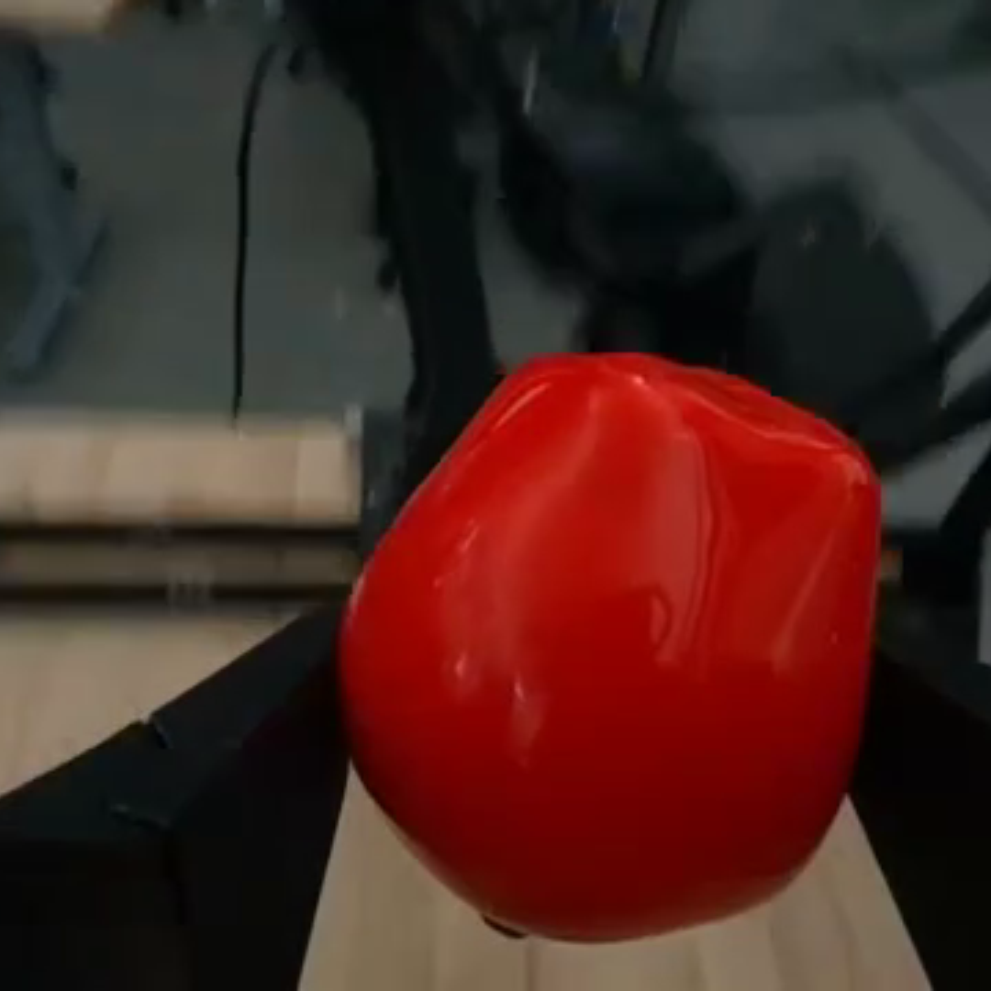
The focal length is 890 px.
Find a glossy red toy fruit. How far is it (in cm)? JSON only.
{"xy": [606, 631], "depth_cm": 7.4}
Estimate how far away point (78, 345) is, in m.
1.815
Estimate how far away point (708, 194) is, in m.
0.271
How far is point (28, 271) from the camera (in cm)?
196.4
